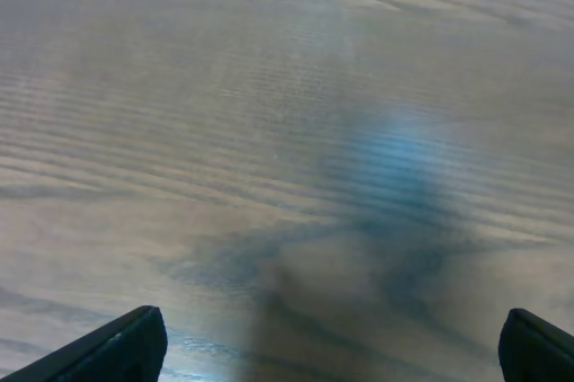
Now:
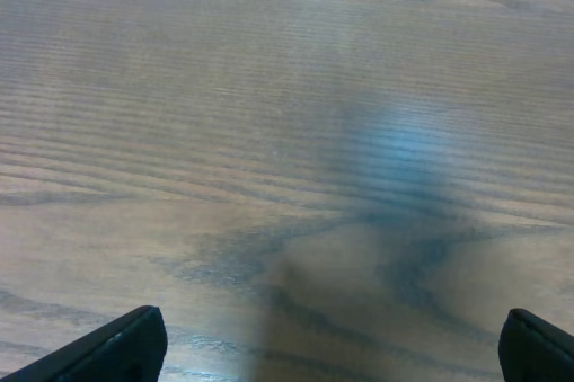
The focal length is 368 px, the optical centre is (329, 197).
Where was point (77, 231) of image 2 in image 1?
[71, 227]
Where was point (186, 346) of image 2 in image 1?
[177, 347]
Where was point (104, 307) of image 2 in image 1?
[96, 304]
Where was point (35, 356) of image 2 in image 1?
[23, 353]
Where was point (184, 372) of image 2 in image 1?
[175, 373]
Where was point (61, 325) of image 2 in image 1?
[51, 321]
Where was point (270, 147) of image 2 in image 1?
[270, 150]
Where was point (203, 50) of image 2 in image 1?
[207, 50]
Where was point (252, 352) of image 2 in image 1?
[244, 356]
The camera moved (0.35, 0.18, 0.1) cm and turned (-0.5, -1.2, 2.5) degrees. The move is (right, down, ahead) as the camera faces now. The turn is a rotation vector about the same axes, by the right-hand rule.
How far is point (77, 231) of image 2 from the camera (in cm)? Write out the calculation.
Same point in image 1: (71, 227)
Lens distortion: small
With the camera's turn undone = (71, 227) rotated by (0.5, 1.2, -2.5) degrees = (84, 234)
Parallax in x = 84 − 77 = 7 px, too small to triangulate
Depth by eye ≈ 19.7 cm
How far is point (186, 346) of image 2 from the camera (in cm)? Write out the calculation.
Same point in image 1: (177, 347)
Lens distortion: small
With the camera's turn undone = (177, 347) rotated by (0.5, 1.2, -2.5) degrees = (193, 348)
Parallax in x = 193 − 186 = 7 px, too small to triangulate
Depth by eye ≈ 17.7 cm
